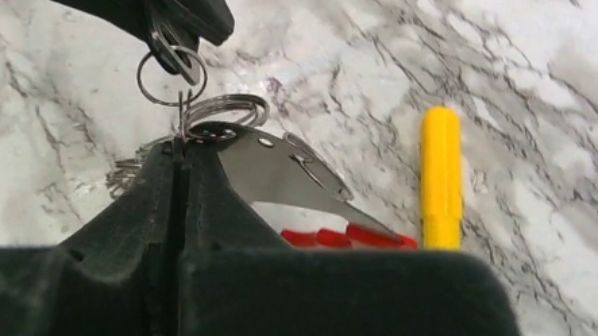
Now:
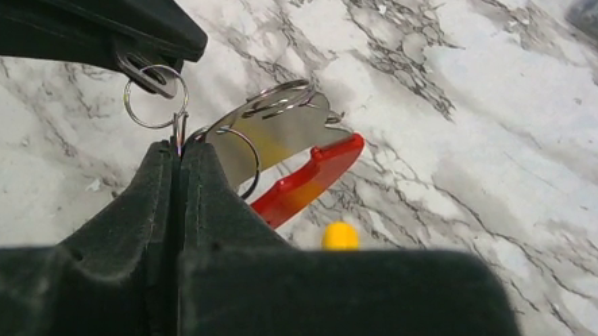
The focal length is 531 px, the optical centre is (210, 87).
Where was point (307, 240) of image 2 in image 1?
[405, 124]
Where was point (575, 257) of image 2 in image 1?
out of view
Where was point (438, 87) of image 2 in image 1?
out of view
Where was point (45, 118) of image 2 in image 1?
hidden
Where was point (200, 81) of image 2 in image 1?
out of view
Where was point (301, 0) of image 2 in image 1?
out of view
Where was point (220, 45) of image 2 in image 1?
out of view
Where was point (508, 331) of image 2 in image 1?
on the gripper
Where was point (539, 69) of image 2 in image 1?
out of view
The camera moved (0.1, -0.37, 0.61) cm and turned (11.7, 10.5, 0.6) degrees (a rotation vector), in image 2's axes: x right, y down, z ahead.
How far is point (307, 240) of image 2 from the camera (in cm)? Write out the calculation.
In image 1: (405, 124)
Lens distortion: small
Without the rotation = (405, 124) rotated by (-11.7, -10.5, -0.6) degrees = (306, 230)
Disparity in y = 230 - 240 = -10 px
Pixels from centre = 230 - 87 = 143 px
Depth = (focal length · move down - pixels from centre · move ahead) / disparity = (531 · (-0.37) - 143 · 0.61) / (-10) = (-196.47 - 87.23) / (-10) = -283.7 / (-10) = 28.4 cm
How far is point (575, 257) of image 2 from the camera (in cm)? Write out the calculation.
In image 1: out of view, so can't triangulate
Depth by eye ≈ 26.9 cm
